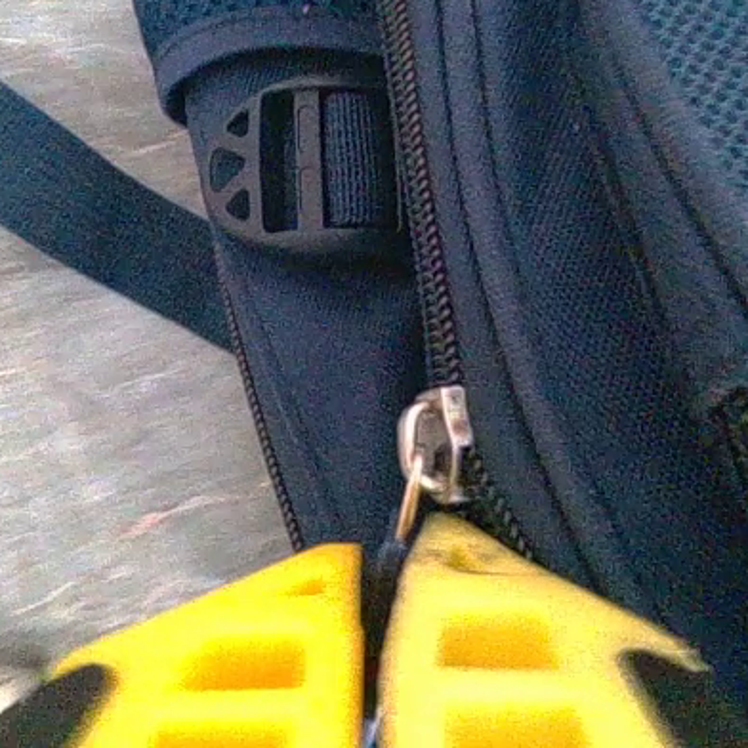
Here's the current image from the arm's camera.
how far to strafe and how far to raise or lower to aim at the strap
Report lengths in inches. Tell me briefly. 3in to the left and 1in up to line up with the strap.
